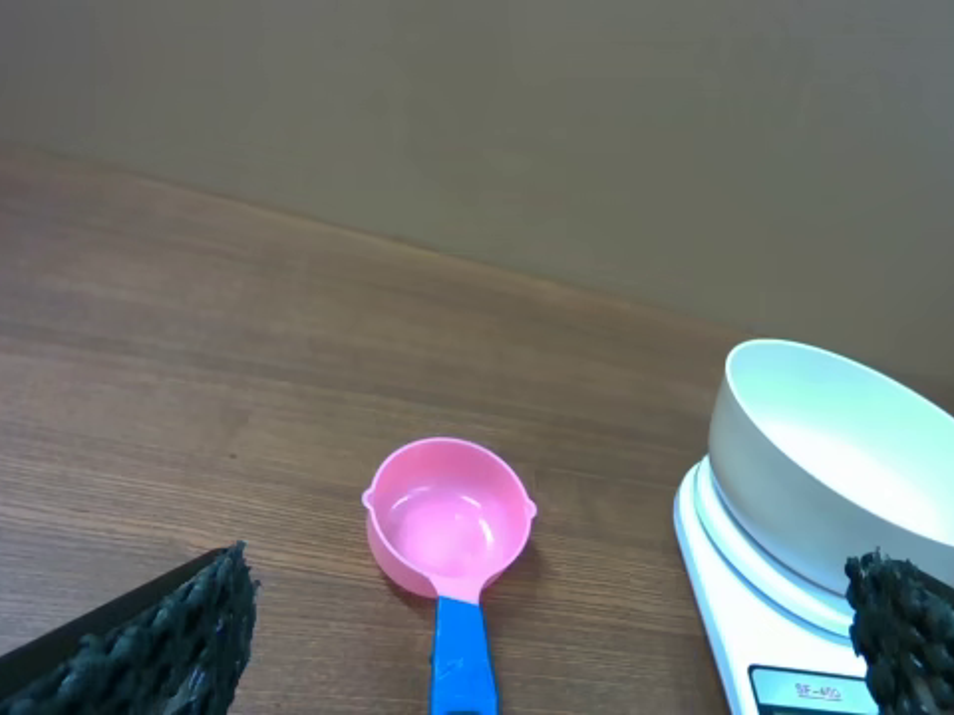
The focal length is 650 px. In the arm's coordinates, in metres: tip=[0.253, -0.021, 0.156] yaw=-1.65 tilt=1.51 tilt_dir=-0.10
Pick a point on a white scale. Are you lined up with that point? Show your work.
White scale: at (776, 618)
Going straight down, the gripper lands: below the picture
Error right in the picture ≈ 0.149 m
Error up in the picture ≈ 0.140 m
Picture right, in the arm's axes = (cos(yaw), sin(yaw)) = (cos(-1.65), sin(-1.65)) = (-0.079, -0.997)
Picture up, in the arm's axes = (-sin(yaw), cos(yaw)) = (0.997, -0.079)
Move = error right · picture right + error up · picture up = 0.149 · (-0.079, -0.997) + 0.140 · (0.997, -0.079) = (0.128, -0.160) m
Target = tip + move = (0.253, -0.021) + (0.128, -0.160) = (0.381, -0.181) m
Length of the move = √(0.128² + (-0.160)²) = 0.205 m
Lined up (within 0.02 m)? 0.205 ≥ 0.02, so no
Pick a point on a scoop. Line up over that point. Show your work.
Scoop: at (450, 505)
Going straight down, the gripper lands: below the picture
Error right in the picture ≈ -0.013 m
Error up in the picture ≈ 0.179 m
Picture right, in the arm's axes = (cos(yaw), sin(yaw)) = (cos(-1.65), sin(-1.65)) = (-0.079, -0.997)
Picture up, in the arm's axes = (-sin(yaw), cos(yaw)) = (0.997, -0.079)
Move = error right · picture right + error up · picture up = -0.013 · (-0.079, -0.997) + 0.179 · (0.997, -0.079) = (0.179, -0.001) m
Target = tip + move = (0.253, -0.021) + (0.179, -0.001) = (0.432, -0.022) m
Length of the move = √(0.179² + (-0.001)²) = 0.179 m
Lined up already (within 0.02 m)? 0.179 ≥ 0.02, so no
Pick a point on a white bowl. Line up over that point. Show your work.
White bowl: at (855, 473)
Going straight down, the gripper lands: below the picture
Error right in the picture ≈ 0.227 m
Error up in the picture ≈ 0.250 m
Picture right, in the arm's axes = (cos(yaw), sin(yaw)) = (cos(-1.65), sin(-1.65)) = (-0.079, -0.997)
Picture up, in the arm's axes = (-sin(yaw), cos(yaw)) = (0.997, -0.079)
Move = error right · picture right + error up · picture up = 0.227 · (-0.079, -0.997) + 0.250 · (0.997, -0.079) = (0.231, -0.246) m
Target = tip + move = (0.253, -0.021) + (0.231, -0.246) = (0.484, -0.267) m
Length of the move = √(0.231² + (-0.246)²) = 0.337 m
Lined up already (within 0.02 m)? 0.337 ≥ 0.02, so no
